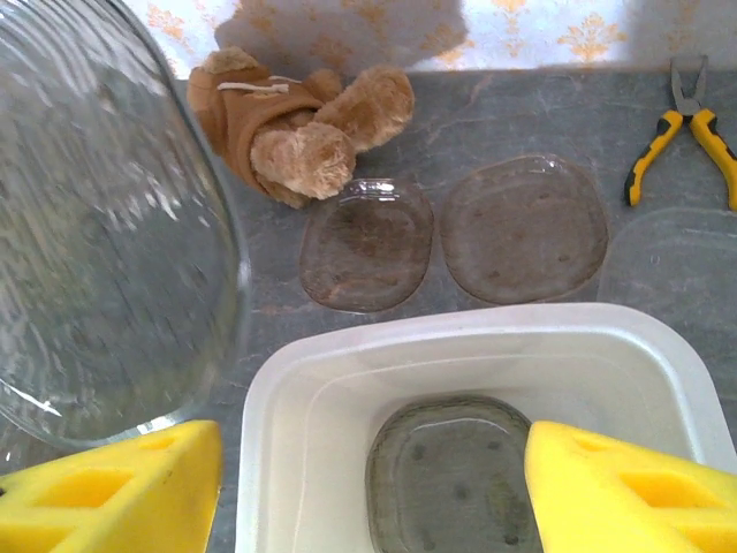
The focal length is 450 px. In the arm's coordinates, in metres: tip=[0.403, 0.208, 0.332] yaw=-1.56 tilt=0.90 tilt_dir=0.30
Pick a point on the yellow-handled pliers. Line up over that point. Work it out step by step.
Yellow-handled pliers: at (692, 127)
Going straight down, the gripper lands at: (505, 453)
Gap right in the picture ≈ 0.190 m
Gap up in the picture ≈ 0.264 m
Picture right, in the arm's axes = (cos(yaw), sin(yaw)) = (cos(-1.56), sin(-1.56)) = (0.011, -1.000)
Picture up, in the arm's axes = (-sin(yaw), cos(yaw)) = (1.000, 0.011)
Move = gap right · picture right + gap up · picture up = 0.190 · (0.011, -1.000) + 0.264 · (1.000, 0.011) = (0.266, -0.187) m
Goal = tip + move = (0.403, 0.208) + (0.266, -0.187) = (0.669, 0.021) m
Distance to move = √(0.266² + (-0.187)²) = 0.325 m
Already lined up (within 0.02 m)? 0.325 ≥ 0.02, so no
